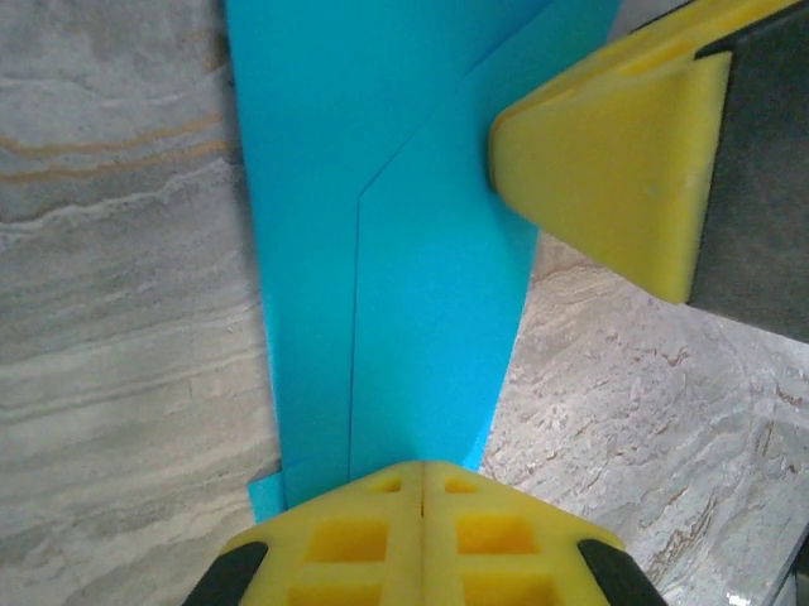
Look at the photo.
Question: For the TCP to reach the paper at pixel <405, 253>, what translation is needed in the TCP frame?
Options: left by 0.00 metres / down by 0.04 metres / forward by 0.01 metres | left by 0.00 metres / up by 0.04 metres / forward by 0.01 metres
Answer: left by 0.00 metres / up by 0.04 metres / forward by 0.01 metres

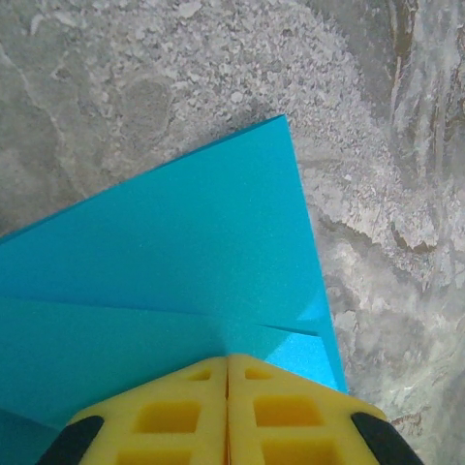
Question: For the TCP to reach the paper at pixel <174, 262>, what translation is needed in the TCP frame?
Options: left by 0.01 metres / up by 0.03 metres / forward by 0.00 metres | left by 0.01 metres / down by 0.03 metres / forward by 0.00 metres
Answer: left by 0.01 metres / up by 0.03 metres / forward by 0.00 metres

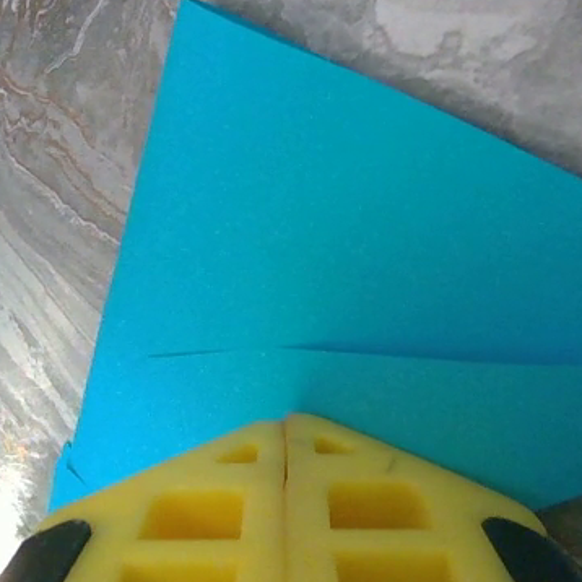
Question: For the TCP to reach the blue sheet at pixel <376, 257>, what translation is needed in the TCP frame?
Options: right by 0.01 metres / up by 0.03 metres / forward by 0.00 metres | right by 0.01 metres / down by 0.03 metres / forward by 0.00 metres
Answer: right by 0.01 metres / up by 0.03 metres / forward by 0.00 metres

